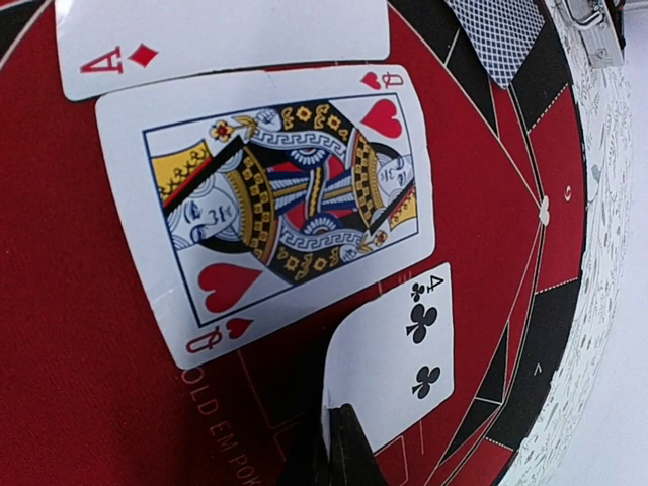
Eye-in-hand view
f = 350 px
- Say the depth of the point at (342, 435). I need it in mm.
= 74
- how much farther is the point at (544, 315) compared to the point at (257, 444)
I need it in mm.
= 97
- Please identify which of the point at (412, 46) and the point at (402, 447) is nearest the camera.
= point at (412, 46)
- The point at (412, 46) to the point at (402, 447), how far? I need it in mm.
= 148
